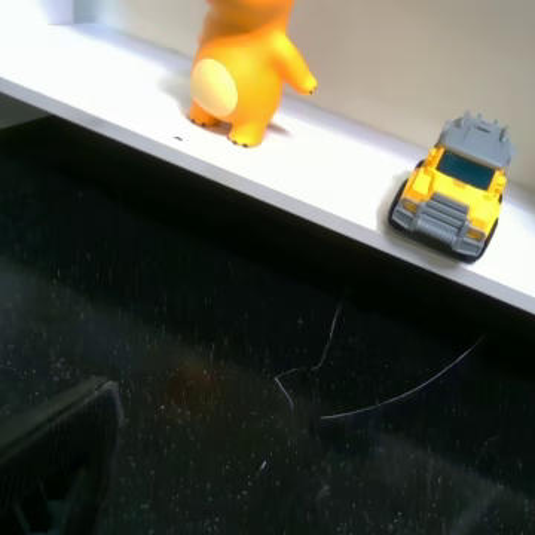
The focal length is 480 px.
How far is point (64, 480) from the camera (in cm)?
8.4
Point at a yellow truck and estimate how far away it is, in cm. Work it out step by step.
Position in the image: (446, 205)
Endpoints: (420, 163), (502, 202)
Size in pixels = √((502 − 420)² + (202 − 163)²) = 91 px
True size ≈ 5.4 cm
Distance = focal length × true size ÷ size in pixels = 480 × 5.4 ÷ 91 = 28.5 cm
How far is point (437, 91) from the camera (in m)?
0.436
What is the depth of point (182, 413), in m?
0.269
